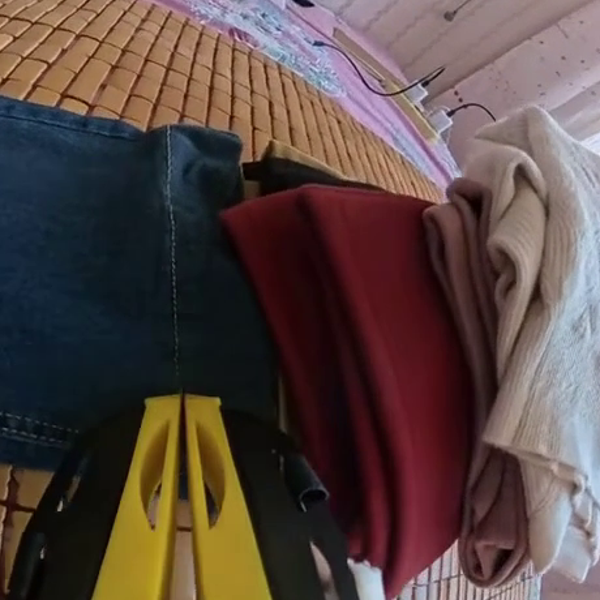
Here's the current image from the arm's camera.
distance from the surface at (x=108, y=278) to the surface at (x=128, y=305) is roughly 1.9 cm
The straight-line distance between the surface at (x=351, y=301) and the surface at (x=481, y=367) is 8.4 cm.
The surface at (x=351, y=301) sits 18.1 cm from the camera.
